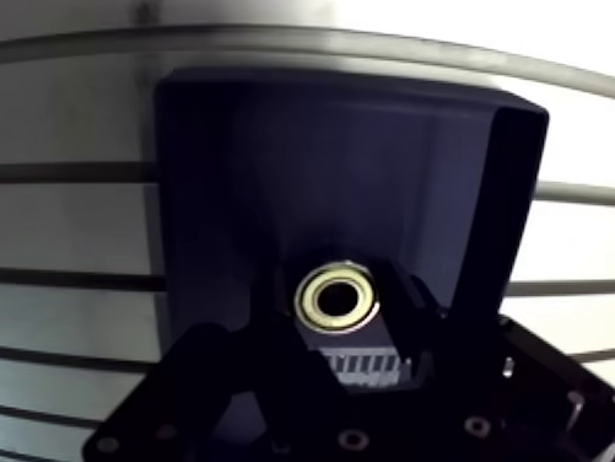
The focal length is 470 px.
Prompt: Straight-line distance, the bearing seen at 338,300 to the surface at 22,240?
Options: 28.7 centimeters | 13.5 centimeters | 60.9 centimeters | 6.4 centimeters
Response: 13.5 centimeters

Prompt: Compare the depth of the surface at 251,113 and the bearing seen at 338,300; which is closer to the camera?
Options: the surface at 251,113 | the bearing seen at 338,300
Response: the surface at 251,113

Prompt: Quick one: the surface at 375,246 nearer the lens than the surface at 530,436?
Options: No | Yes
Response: No

